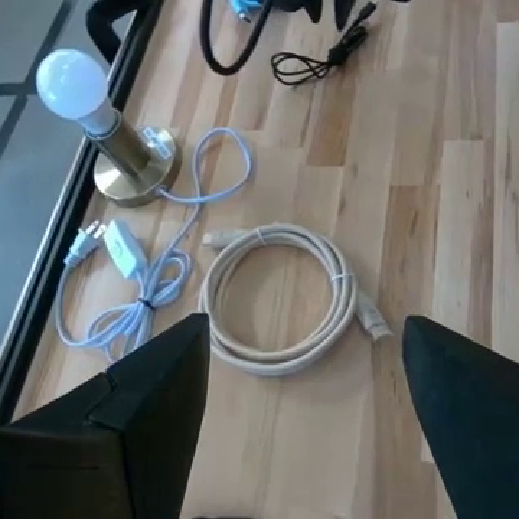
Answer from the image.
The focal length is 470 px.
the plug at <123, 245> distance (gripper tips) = 0.361 m
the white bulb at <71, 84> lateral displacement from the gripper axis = 0.175 m to the left
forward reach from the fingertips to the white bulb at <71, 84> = 0.323 m
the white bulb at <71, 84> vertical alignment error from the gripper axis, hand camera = 0.064 m up
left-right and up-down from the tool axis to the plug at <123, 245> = 0.145 m to the left, 0.079 m down
